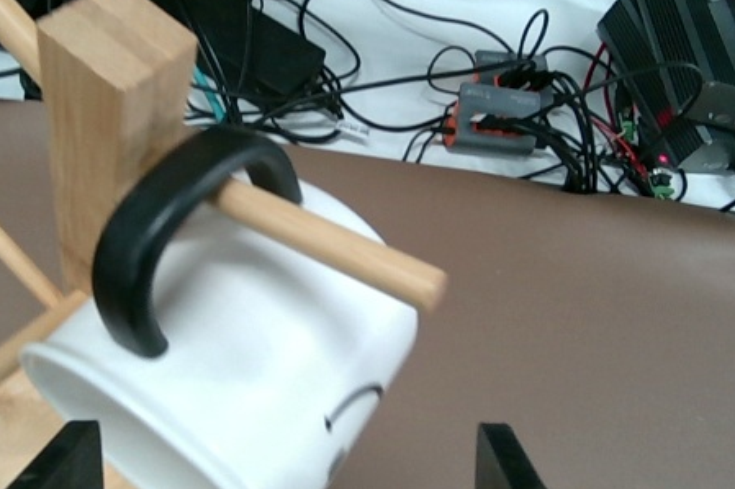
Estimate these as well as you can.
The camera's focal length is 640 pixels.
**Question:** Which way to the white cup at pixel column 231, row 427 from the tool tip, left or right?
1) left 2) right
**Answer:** 1)

